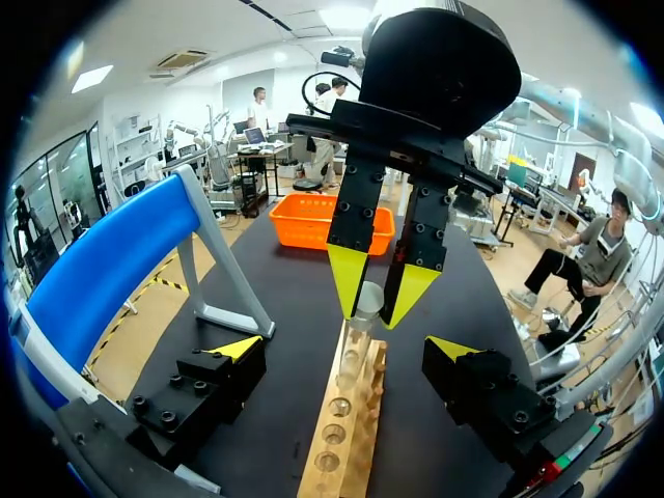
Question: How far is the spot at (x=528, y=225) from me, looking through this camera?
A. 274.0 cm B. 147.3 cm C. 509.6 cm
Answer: A.

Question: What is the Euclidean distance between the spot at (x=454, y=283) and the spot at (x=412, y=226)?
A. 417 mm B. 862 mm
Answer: A.

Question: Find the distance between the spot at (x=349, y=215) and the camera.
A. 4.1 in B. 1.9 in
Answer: A.

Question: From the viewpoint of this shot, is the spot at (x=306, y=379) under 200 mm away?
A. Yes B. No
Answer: B.

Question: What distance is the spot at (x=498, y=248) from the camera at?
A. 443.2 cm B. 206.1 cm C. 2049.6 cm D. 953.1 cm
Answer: B.

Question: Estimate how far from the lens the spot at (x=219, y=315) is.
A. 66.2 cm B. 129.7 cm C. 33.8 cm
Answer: C.

